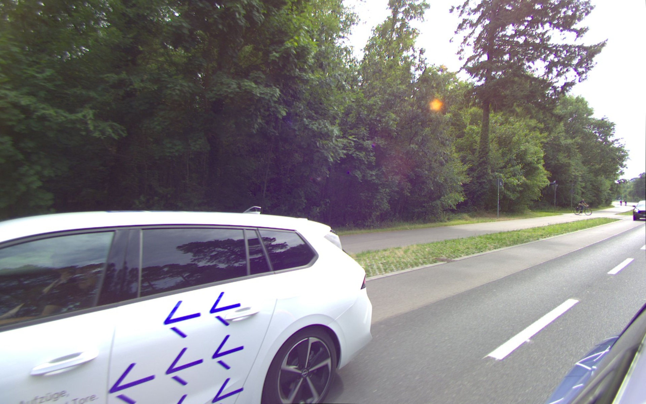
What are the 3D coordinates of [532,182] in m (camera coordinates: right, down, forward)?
(19.68, -1.41, 30.76)

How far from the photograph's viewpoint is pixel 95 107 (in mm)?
9933

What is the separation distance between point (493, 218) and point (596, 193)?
5482 cm

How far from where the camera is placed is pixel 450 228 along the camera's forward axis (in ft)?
55.7

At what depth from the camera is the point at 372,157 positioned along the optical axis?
58.8ft

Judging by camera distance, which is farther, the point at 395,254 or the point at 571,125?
the point at 571,125

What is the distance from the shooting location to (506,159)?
95.0ft

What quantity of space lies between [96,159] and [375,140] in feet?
42.7

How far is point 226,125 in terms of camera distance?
11.9 meters

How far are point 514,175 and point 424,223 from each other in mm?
15819

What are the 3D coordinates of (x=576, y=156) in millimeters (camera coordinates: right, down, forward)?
(40114, -6321, 51994)

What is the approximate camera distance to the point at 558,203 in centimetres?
4835

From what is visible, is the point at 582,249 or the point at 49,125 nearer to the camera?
the point at 49,125

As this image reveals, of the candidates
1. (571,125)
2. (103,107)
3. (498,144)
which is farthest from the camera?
(571,125)

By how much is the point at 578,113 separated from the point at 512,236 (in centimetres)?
5833

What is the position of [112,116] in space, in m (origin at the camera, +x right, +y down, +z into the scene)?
(-5.99, -2.27, 9.69)

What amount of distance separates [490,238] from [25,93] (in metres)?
15.2

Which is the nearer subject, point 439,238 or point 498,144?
point 439,238

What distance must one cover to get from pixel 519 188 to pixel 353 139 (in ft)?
71.6

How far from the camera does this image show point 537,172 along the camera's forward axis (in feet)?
103

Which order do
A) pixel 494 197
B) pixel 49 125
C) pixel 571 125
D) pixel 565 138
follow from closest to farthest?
1. pixel 49 125
2. pixel 494 197
3. pixel 565 138
4. pixel 571 125

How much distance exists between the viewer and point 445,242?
38.0ft

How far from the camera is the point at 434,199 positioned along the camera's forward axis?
2114 cm
